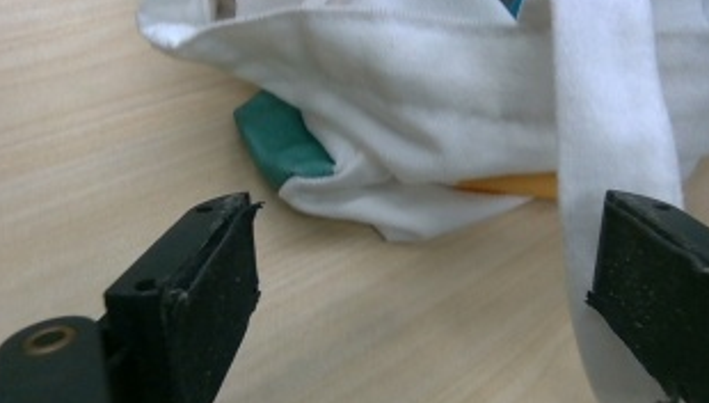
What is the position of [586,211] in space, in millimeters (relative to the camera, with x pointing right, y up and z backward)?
(53, -2, -111)

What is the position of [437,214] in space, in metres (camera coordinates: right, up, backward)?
(0.029, -0.004, -0.169)

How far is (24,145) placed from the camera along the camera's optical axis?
167mm

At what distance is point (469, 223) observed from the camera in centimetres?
17.6

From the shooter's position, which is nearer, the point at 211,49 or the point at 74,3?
the point at 211,49

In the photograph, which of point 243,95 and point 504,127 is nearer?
point 504,127

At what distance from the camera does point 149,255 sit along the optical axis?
77mm

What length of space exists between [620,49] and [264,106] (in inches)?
4.41

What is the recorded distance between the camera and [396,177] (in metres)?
0.156

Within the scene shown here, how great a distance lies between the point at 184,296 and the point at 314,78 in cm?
9.7

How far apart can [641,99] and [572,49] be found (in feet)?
0.071

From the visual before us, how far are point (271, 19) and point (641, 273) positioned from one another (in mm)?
112

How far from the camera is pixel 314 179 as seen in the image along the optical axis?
0.156 meters

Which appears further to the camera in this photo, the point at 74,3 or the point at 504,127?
the point at 74,3

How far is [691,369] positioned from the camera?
71mm

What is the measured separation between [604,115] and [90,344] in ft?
0.344

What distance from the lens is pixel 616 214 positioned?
0.089 meters

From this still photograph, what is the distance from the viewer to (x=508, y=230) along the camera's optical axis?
7.31 inches

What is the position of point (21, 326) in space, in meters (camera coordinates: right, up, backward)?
(-0.088, -0.033, -0.139)

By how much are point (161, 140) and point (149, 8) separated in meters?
0.045

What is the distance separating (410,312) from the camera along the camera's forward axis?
161 mm
